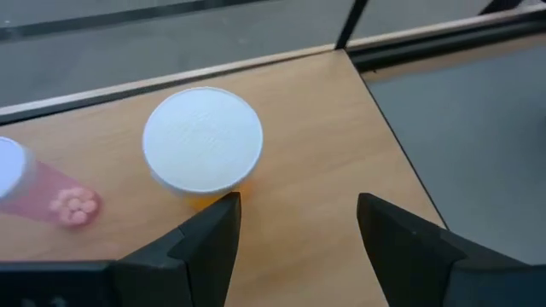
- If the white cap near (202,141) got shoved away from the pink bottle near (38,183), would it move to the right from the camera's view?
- Yes
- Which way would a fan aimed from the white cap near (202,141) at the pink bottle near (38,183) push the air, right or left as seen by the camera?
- Left
